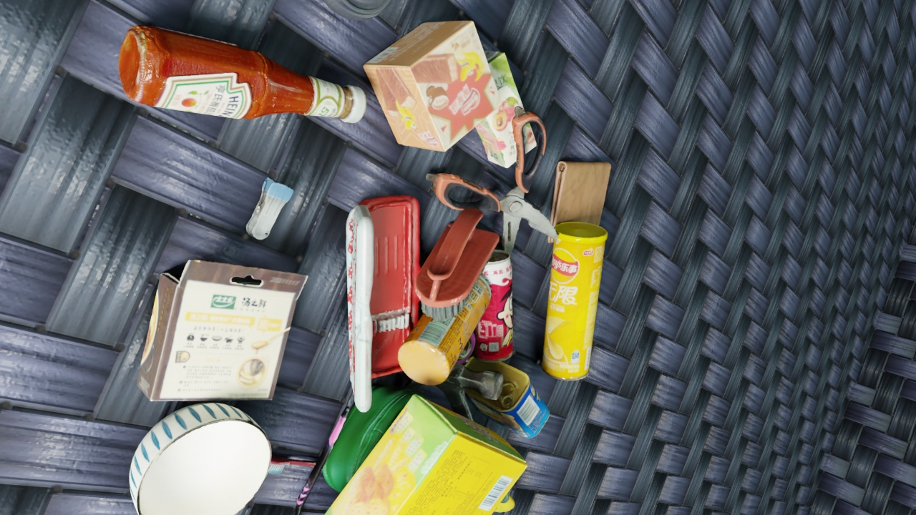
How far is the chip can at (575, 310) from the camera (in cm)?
90.6
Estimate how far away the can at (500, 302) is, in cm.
81.6
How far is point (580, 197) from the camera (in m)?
0.910
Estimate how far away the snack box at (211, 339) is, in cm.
58.4
